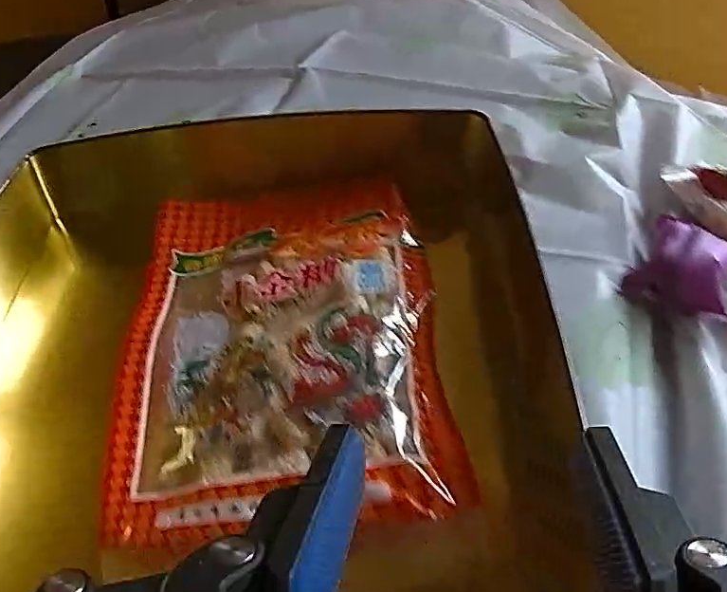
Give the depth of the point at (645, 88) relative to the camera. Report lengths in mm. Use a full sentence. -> From the look of it, the point at (645, 88) is 374 mm from the camera.
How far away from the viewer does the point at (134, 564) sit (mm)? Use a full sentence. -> The z-distance from the camera to the point at (134, 564) is 190 mm.
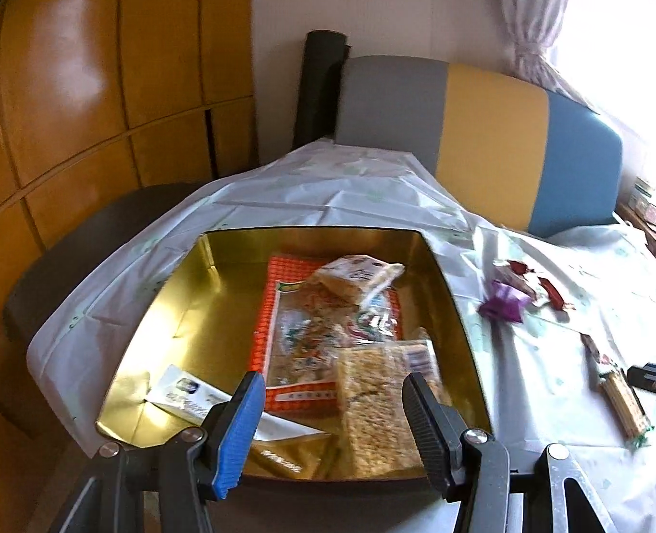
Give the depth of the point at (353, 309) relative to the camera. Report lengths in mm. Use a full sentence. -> From the look of it, the point at (353, 309) is 271 mm from the camera.
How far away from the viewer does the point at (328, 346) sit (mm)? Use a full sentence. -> The z-distance from the camera to the point at (328, 346) is 239 mm.
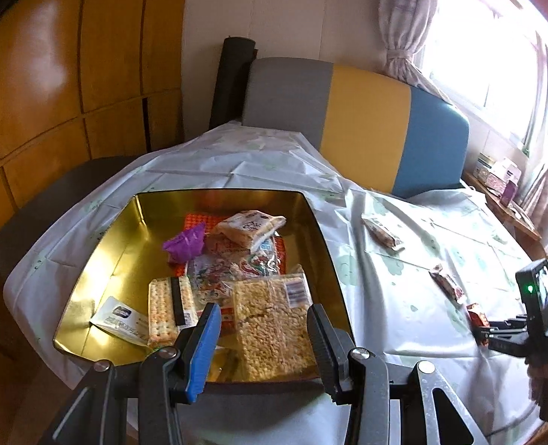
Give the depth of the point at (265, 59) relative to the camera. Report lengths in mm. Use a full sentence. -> From the look of it, the point at (265, 59) is 891 mm from the camera.
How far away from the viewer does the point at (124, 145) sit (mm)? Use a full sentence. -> The z-distance from the camera to the point at (124, 145) is 861 mm.
